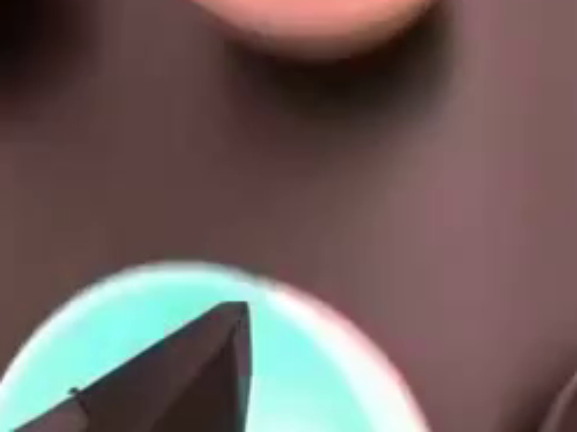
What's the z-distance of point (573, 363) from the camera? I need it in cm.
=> 33cm
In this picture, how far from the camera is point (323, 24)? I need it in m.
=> 0.32m
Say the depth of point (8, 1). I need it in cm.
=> 43cm
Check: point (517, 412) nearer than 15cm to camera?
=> no
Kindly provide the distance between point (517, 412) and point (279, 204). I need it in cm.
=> 15cm
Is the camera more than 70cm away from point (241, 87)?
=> no
